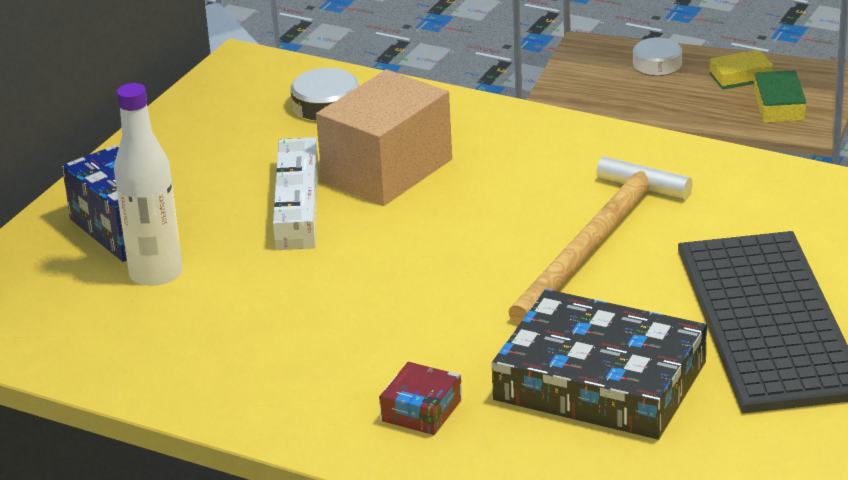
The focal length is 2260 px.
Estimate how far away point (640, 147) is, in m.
2.704
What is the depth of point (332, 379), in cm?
234.1
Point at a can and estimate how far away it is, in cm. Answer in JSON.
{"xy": [319, 90], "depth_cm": 278.8}
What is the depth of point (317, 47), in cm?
479.4
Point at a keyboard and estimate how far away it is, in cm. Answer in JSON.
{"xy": [768, 321], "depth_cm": 236.1}
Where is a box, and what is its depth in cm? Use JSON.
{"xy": [384, 136], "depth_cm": 257.7}
